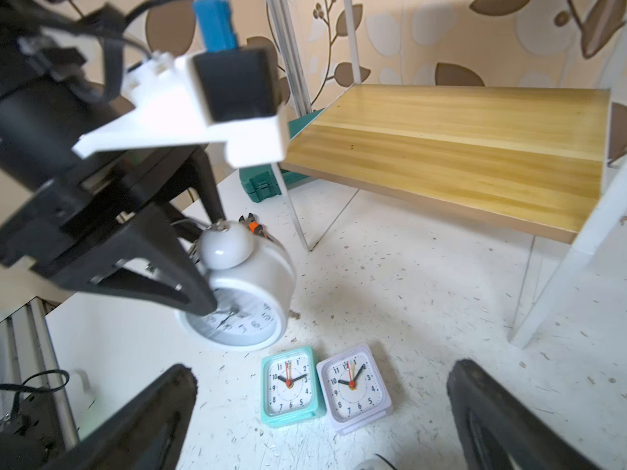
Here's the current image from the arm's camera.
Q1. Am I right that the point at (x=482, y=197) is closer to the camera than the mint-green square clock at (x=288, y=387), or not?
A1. Yep

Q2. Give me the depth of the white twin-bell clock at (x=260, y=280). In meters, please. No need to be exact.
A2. Roughly 0.18 m from the viewpoint.

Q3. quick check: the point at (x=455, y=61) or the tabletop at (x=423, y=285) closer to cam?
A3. The tabletop at (x=423, y=285), it seems.

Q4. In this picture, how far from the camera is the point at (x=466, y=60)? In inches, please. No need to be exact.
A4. 18 in.

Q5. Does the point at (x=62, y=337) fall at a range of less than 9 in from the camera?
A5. Nope

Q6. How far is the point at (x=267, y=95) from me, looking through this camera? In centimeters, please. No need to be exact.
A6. 11 cm.

